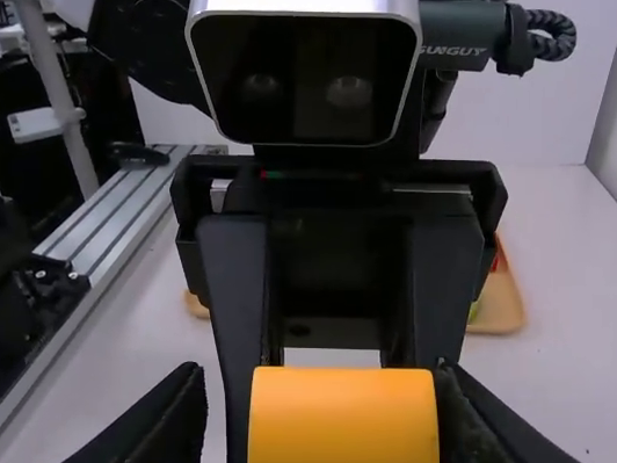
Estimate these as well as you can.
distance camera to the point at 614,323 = 473 mm
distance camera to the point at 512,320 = 478 mm
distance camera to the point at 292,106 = 99 mm
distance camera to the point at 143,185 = 727 mm
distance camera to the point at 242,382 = 102 mm
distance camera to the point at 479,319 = 481 mm
